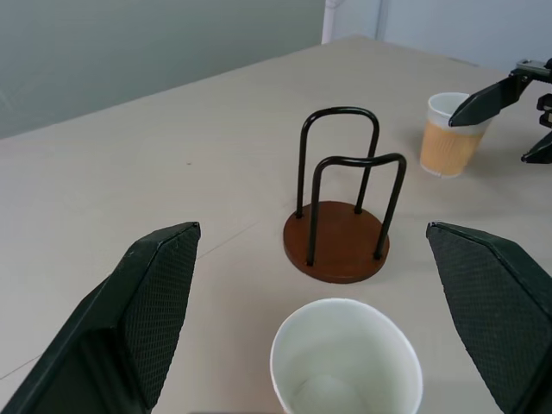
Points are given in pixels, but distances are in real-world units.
- how far the spot at 6,103 from the spot at 111,196
Round it. Reply in plain English.
- Best guess: 0.40 metres.
- Along the viewing direction, how far away is the spot at 373,44? Round it. Reply in plain English.
- 0.86 metres.
- Depth-wise, the spot at 266,239 or the spot at 111,196: which comes first? Reply in plain English.
- Pretty sure it's the spot at 266,239.
- How far is the spot at 393,397 from me, looking through this camera? Round it. Reply in plain English.
- It's roughly 0.19 metres from the lens.
- Are the camera and the spot at 159,294 more than 0.2 metres apart?
- No
- distance camera the spot at 6,103
Round it. Reply in plain English.
- It's about 0.61 metres away.
- the spot at 453,186 further than 0.25 metres from cam
- Yes
